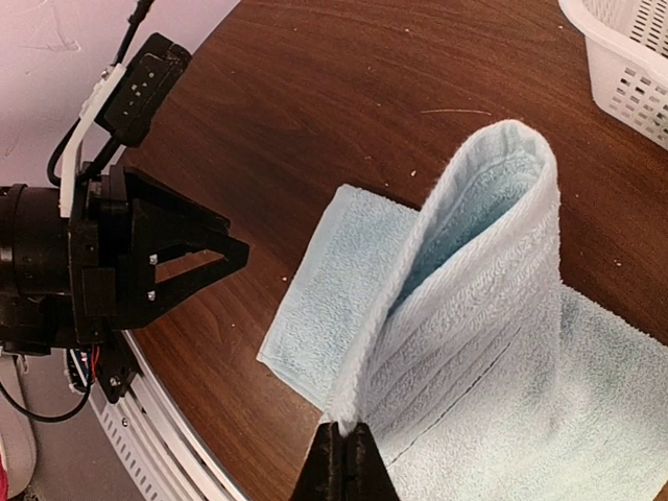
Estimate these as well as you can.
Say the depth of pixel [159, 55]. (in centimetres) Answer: I'd estimate 12.8 centimetres.
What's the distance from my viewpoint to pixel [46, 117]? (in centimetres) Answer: That's 34.4 centimetres.
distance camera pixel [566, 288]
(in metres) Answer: Looks like 0.191 metres.
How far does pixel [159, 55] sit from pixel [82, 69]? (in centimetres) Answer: Close to 37.8 centimetres.
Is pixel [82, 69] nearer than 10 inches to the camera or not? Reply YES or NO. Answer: NO.
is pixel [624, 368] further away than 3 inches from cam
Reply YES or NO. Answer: YES.
